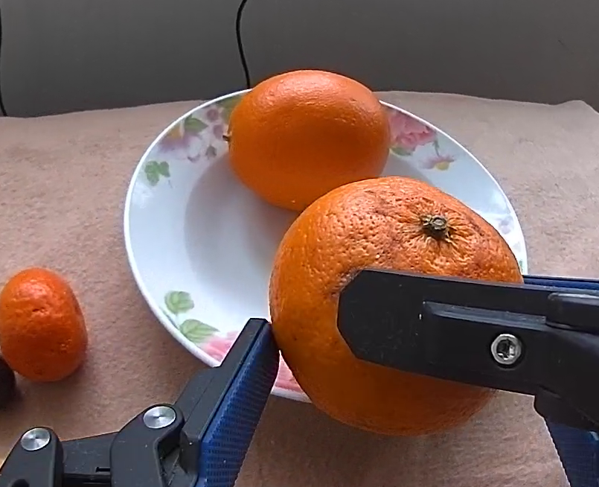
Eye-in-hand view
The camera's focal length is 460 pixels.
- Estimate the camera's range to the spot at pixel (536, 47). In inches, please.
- Looks like 19 in.
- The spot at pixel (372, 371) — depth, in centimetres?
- I'd estimate 10 cm.
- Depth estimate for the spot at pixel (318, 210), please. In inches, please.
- It's roughly 5 in from the lens.
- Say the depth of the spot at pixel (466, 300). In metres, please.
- I'd estimate 0.07 m.
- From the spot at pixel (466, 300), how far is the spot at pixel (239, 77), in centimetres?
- Approximately 40 cm.
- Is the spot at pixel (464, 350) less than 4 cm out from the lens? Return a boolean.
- false
